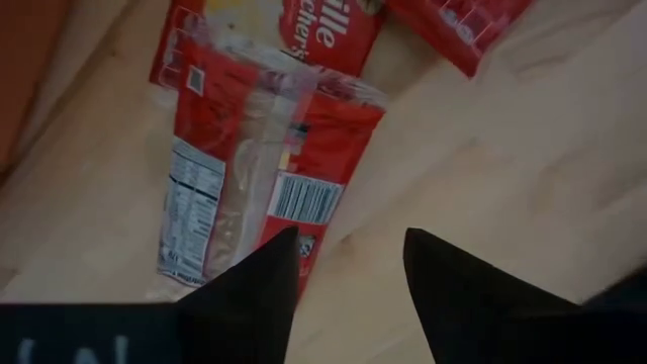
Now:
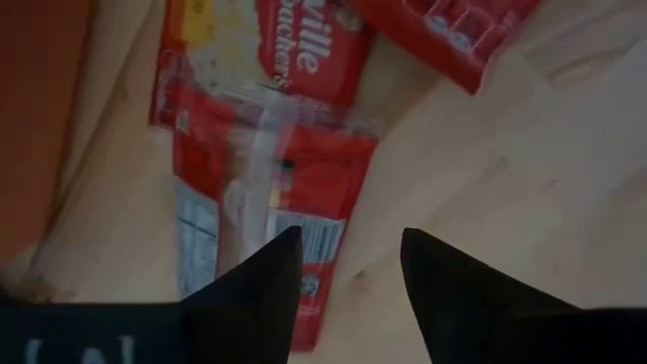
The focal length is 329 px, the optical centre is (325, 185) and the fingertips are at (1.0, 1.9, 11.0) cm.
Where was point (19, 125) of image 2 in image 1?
out of view
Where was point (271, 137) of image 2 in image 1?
[290, 102]
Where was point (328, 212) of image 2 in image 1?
[332, 176]
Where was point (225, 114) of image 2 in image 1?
[246, 77]
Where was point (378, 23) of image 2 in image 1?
[396, 10]
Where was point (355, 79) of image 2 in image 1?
[365, 57]
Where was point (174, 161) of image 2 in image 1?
[176, 121]
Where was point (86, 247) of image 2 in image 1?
[45, 212]
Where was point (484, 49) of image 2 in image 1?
[483, 42]
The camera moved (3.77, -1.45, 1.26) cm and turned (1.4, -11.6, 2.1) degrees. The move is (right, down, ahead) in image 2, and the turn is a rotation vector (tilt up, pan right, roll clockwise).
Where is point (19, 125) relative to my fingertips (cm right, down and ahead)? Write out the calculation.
Same point in image 1: out of view, so can't triangulate
Depth by eye ≈ 16.7 cm
Right of the camera ≈ -15.8 cm
Down from the camera ≈ -3.1 cm
Offset = (right, down, depth) - fingertips = (-15.8, -3.1, 16.7) - (1.0, 1.9, 11.0) = (-16.8, -5.0, 5.7) cm
Between the fingers? no
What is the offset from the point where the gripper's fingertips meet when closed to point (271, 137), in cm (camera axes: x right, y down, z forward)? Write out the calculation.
Same point in image 1: (290, 102)
Lens distortion: small
Corrected for the turn = (290, 102) rotated by (-1.4, 11.6, -2.1) degrees = (354, 111)
Shift in x = 354 - 271 = 83 px
Pixels from centre = 354 - 325 = 29 px
Depth = (focal length × move right - pixels from centre × move ahead) / shift = (329 × 3.77 - 29 × 1.26) / 83 = (1240.33 - 36.54) / 83 = 1203.79 / 83 = 14.5 cm
Right of the camera = (x - centre x) × depth / focal length = (271 - 325) × 14.5 / 329 = -2.4 cm
Down from the camera = (y - centre y) × depth / focal length = (137 - 185) × 14.5 / 329 = -2.1 cm
Offset = (right, down, depth) - fingertips = (-2.4, -2.1, 14.5) - (1.0, 1.9, 11.0) = (-3.4, -4.0, 3.5) cm
Between the fingers? no
